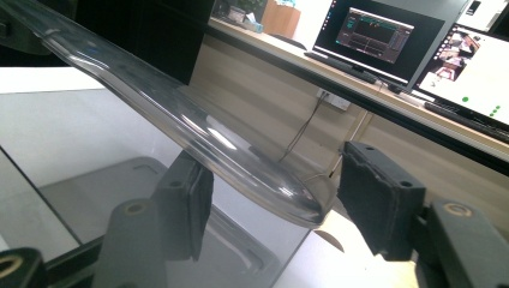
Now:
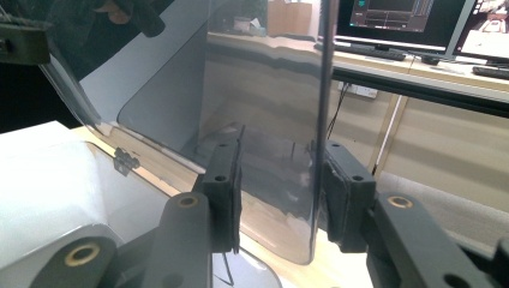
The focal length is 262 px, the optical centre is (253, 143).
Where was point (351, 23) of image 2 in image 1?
[337, 40]
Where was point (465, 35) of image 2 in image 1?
[424, 75]
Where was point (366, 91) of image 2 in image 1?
[339, 104]
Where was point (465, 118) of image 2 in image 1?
[411, 142]
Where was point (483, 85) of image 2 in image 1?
[430, 119]
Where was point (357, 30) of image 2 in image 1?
[340, 48]
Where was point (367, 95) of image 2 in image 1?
[340, 107]
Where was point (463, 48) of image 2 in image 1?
[421, 85]
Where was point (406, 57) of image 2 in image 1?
[376, 81]
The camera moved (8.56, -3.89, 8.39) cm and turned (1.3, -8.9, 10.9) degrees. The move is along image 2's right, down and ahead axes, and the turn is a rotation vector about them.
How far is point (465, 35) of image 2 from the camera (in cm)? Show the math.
In image 1: (424, 75)
Lens distortion: small
With the camera's turn undone = (424, 75) rotated by (-1.3, 8.9, -10.9) degrees = (469, 35)
Parallax in x = 469 − 465 = 4 px, too small to triangulate
Estimated depth ≈ 115.6 cm
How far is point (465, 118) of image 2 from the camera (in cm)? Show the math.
In image 1: (411, 142)
Lens distortion: small
With the camera's turn undone = (411, 142) rotated by (-1.3, 8.9, -10.9) degrees = (469, 111)
Parallax in y = 111 − 118 = -7 px, too small to triangulate
Estimated depth ≈ 101.4 cm
